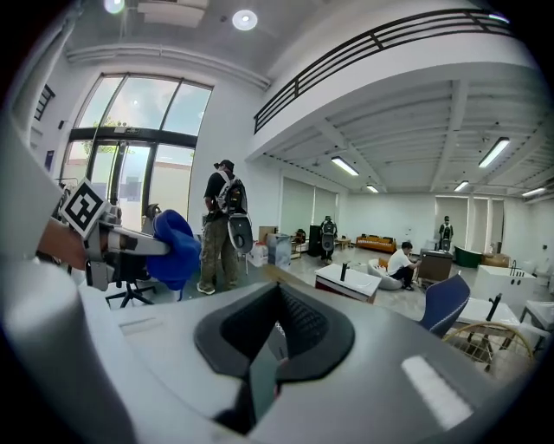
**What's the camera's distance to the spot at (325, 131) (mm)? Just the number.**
1758

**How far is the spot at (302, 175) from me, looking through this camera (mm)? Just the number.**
4190

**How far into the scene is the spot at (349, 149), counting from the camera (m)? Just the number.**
2.192

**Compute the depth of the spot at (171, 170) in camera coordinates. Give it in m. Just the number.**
2.393

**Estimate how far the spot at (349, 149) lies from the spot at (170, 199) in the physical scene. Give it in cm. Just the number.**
393.8

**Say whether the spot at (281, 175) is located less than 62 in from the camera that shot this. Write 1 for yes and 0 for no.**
0

